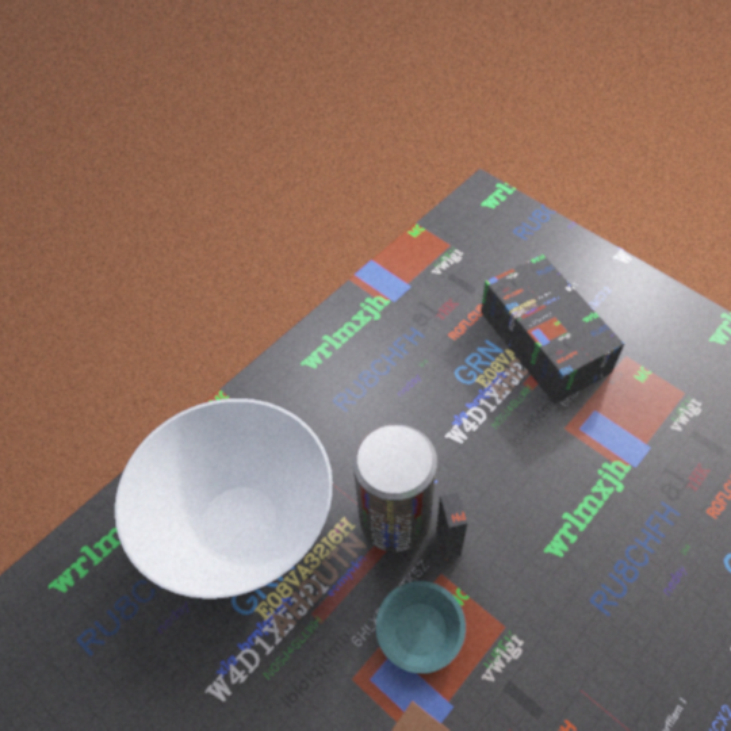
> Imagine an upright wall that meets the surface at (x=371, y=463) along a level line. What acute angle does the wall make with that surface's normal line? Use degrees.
0°
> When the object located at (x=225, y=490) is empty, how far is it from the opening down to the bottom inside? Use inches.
2.6 inches
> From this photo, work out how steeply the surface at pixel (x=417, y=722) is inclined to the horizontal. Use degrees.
0°
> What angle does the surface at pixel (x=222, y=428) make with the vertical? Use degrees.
37°
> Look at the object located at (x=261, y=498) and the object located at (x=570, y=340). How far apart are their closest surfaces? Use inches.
9.3 inches
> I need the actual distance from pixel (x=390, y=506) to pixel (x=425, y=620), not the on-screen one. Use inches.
4.8 inches
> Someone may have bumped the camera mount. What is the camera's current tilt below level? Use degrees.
56°
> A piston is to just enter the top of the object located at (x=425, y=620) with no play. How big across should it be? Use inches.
2.6 inches
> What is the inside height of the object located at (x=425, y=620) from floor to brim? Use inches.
0.5 inches
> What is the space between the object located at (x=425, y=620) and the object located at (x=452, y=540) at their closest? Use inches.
1.0 inches
